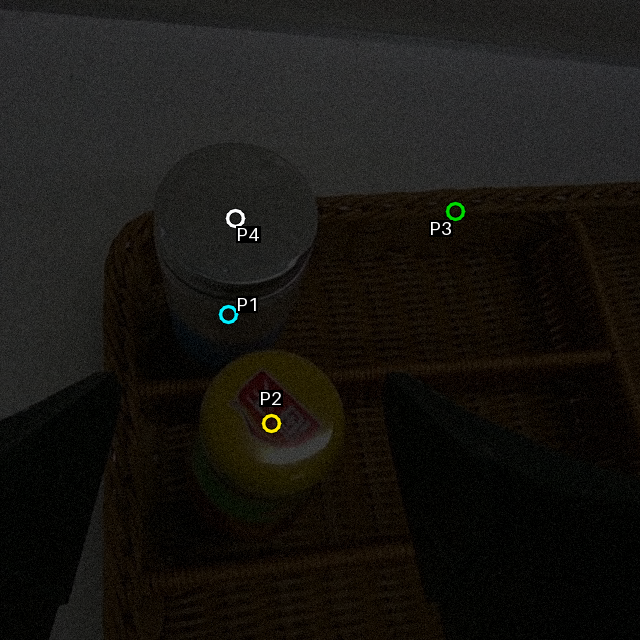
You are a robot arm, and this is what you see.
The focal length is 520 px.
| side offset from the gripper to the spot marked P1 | Left: 0.9 centimetres. |
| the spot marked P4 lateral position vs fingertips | Left: 0.5 centimetres. |
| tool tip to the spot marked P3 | 21.1 centimetres. |
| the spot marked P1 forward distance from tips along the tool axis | 4.5 centimetres. |
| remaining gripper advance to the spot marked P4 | 6.1 centimetres. |
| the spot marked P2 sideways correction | Right: 0.6 centimetres. |
